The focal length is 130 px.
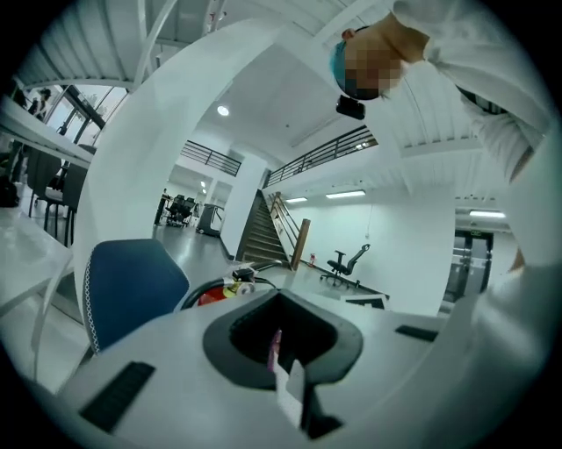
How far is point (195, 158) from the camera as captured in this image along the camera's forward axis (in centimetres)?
461.4

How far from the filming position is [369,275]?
2453 millimetres

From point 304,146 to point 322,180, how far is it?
3.969m

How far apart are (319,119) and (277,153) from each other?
2.588 m

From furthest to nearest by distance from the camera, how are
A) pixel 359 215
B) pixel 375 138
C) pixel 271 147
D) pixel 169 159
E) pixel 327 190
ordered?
1. pixel 271 147
2. pixel 327 190
3. pixel 359 215
4. pixel 375 138
5. pixel 169 159

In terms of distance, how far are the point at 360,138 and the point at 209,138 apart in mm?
5706

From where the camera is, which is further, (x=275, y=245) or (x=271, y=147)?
(x=271, y=147)

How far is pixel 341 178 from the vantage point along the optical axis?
9.141 ft

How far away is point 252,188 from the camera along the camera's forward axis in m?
2.491

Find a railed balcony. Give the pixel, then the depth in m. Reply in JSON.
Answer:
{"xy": [320, 154], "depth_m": 3.419}

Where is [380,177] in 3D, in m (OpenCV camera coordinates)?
(2.217, -1.027, 2.380)

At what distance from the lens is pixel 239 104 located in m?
4.014

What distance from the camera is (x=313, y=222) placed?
14.104 feet

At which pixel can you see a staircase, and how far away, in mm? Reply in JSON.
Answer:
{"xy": [261, 232], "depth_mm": 3400}

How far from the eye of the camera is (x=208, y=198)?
5.071 metres

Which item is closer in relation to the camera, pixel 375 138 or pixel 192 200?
pixel 375 138

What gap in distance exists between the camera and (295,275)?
97.37 inches

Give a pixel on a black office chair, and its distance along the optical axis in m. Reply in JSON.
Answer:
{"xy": [349, 269], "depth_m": 2.489}

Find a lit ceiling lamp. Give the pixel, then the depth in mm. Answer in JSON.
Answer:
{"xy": [223, 110], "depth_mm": 3965}

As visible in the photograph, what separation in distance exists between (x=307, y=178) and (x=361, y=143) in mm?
1554

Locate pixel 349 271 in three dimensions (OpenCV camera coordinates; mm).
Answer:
(1474, 975, 2471)
